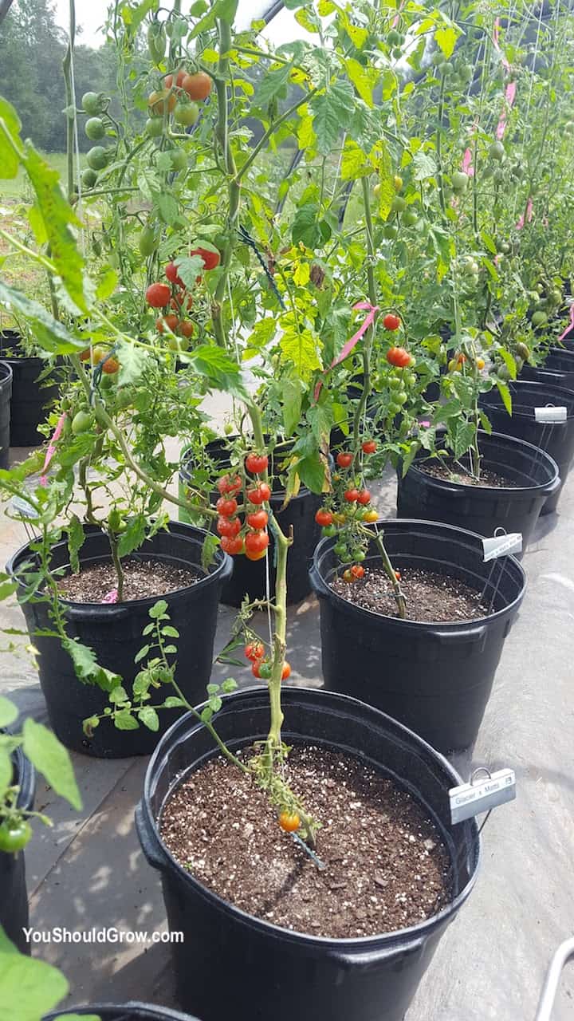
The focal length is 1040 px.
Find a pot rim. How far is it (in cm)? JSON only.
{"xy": [280, 930], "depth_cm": 133.5}
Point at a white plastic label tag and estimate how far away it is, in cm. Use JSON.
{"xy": [482, 795], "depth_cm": 146.4}
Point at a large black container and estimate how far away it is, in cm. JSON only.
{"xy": [414, 649], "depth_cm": 199.5}
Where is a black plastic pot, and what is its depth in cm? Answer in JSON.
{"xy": [124, 638], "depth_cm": 196.1}
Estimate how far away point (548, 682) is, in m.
2.430
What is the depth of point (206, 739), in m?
1.731
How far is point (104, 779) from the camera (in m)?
1.992
